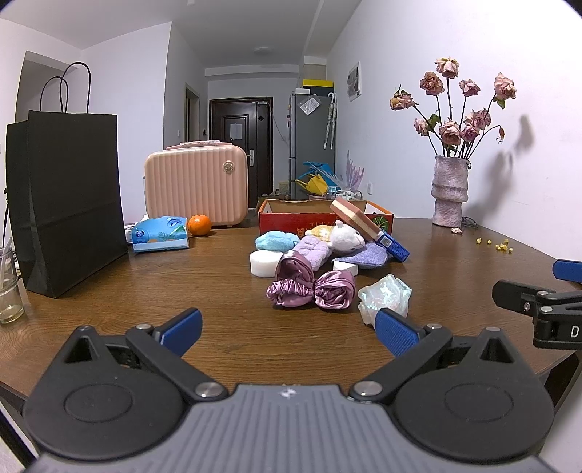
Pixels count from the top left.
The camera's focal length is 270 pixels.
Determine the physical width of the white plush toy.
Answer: Roughly 5.8 cm.
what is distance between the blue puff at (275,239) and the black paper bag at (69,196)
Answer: Roughly 40.0 cm.
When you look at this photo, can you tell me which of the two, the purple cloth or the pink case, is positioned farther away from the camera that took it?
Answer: The pink case.
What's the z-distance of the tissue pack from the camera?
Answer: Roughly 56.4 cm.
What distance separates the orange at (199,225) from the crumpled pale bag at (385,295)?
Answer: Roughly 53.3 cm.
